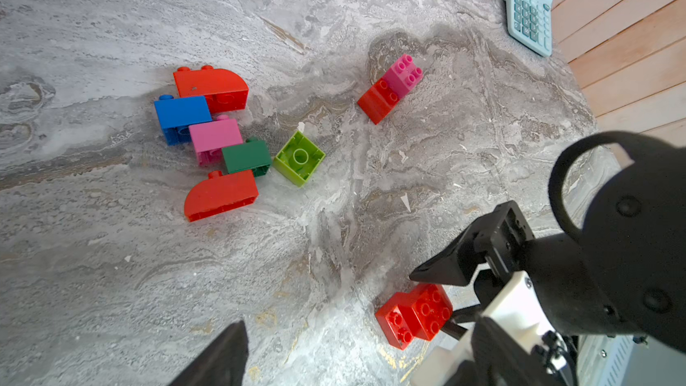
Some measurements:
Q1. Please report the left/right offset of the blue brick at 181,112 from the gripper. In cm, please.
A1. To be in line with the blue brick at 181,112, the fingertips should slide 12.4 cm left.

Q2. how much to nudge the hand left or right for the pink brick at 213,136
In cm, please.
A2. The arm's lateral step to align the jaws with the pink brick at 213,136 is 10.5 cm left.

Q3. After going 20 cm forward, am I still short of the blue brick at 181,112? Reply YES or NO.
A3. NO.

Q4. Approach-axis distance from fingertips to the pink brick at 213,136, please. In cm, please.
A4. Only counting the approach direction, the pink brick at 213,136 is forward of the fingertip plane by 12.5 cm.

